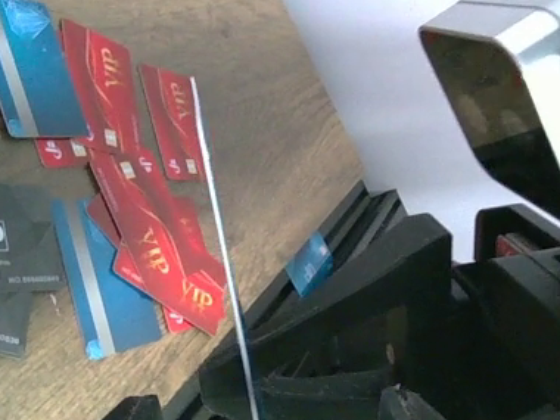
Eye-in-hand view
How far is the point at column 120, row 282 from where the picture was taken? Roughly is fine. Answer: 318 millimeters
Please report the distance between the lens and the point at column 296, row 199. Roughly is fine. Answer: 522 millimeters
Compute the depth of the point at column 37, row 279 in camera coordinates. Roughly is fine. Answer: 274 millimeters
Work out whether the point at column 494, row 143 or the point at column 341, row 298 is the more distant one. Answer: The point at column 341, row 298
